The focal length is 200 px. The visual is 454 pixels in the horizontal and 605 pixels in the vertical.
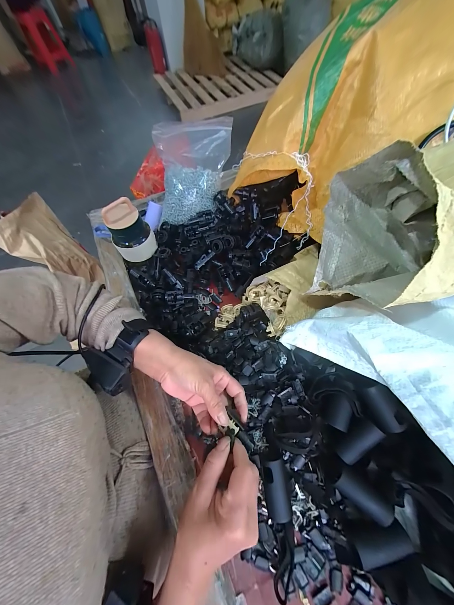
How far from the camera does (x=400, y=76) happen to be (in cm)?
27.2

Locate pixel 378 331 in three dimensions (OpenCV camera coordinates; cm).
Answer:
(16.5, 3.2, 21.9)

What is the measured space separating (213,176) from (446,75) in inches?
13.80

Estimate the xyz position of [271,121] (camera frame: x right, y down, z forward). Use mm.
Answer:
(84, -341, 378)

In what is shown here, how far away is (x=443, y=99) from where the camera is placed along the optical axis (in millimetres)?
268

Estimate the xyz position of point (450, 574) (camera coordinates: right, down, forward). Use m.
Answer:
(0.231, 0.280, 0.207)

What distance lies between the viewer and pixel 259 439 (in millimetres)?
286

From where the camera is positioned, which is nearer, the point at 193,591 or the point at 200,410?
the point at 193,591

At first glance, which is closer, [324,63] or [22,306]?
[22,306]

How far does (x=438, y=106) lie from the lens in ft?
0.890

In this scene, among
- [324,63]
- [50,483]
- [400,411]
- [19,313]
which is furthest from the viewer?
[324,63]

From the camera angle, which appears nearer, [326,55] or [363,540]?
[363,540]

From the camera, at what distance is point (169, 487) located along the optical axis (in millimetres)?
265

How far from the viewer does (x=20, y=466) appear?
147 mm

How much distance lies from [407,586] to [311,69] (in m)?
0.670

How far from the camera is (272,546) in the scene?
0.248 meters

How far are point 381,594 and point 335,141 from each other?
0.632m

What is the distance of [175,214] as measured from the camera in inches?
16.63

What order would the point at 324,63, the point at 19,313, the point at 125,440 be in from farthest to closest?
the point at 324,63 > the point at 125,440 > the point at 19,313

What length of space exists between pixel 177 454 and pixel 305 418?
0.615 feet

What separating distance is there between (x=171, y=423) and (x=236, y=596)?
0.198 meters

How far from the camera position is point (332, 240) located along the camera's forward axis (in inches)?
11.44

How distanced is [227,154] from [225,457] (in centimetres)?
52.4
